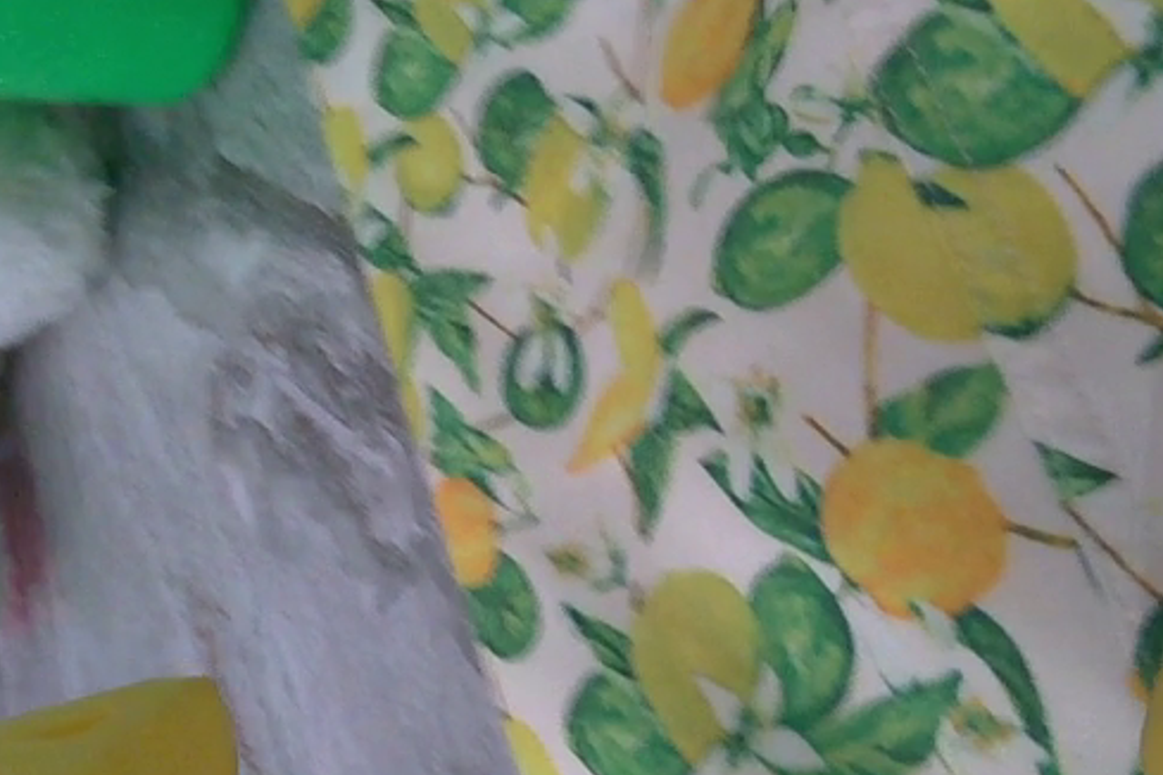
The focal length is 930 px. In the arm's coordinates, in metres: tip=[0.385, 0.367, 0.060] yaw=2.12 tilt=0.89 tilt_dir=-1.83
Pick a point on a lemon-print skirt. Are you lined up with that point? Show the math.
Lemon-print skirt: at (897, 203)
Going straight down, the gripper lands at: (874, 666)
Error right in the picture: about 0.009 m
Error up in the picture: about 0.060 m
Picture right, in the arm's axes = (cos(yaw), sin(yaw)) = (cos(2.12), sin(2.12)) = (-0.522, 0.853)
Picture up, in the arm's axes = (-sin(yaw), cos(yaw)) = (-0.853, -0.522)
Move = error right * picture right + error up * picture up = 0.009 * (-0.522, 0.853) + 0.060 * (-0.853, -0.522) = (-0.056, -0.024) m
New position = tip + move = (0.385, 0.367) + (-0.056, -0.024) = (0.329, 0.343) m
Distance to move = sqrt((-0.056)^2 + (-0.024)^2) = 0.061 m
Lined up (within 0.02 m)? 0.061 >= 0.02, so no
